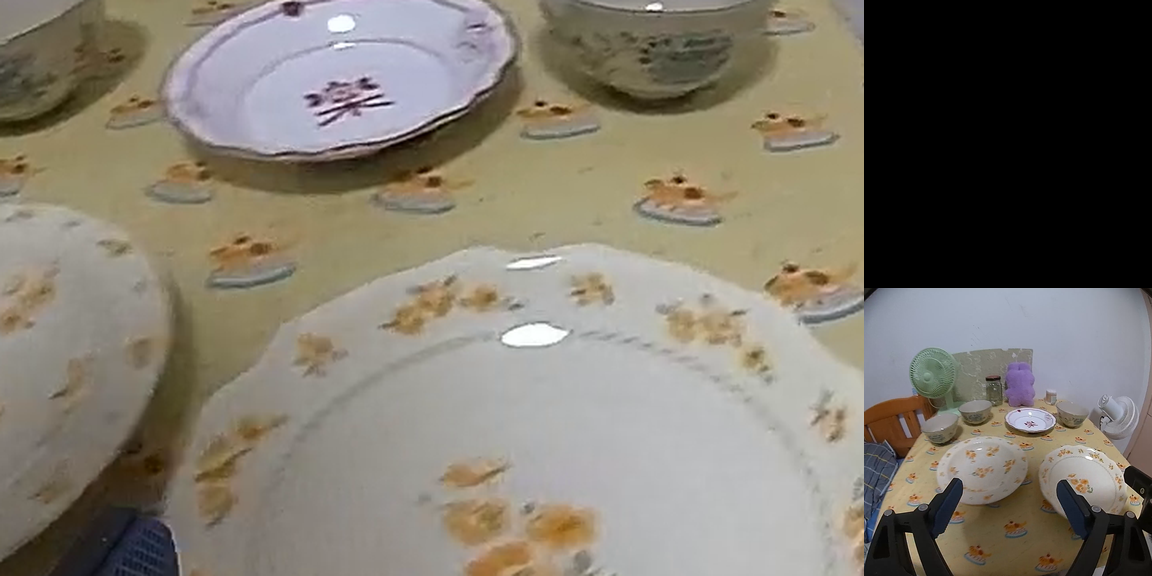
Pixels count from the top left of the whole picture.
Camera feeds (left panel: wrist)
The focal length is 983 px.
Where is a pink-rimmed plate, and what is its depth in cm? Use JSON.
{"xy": [342, 69], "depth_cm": 50.8}
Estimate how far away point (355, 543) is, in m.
0.281
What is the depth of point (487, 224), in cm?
41.1
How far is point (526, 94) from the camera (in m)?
0.492
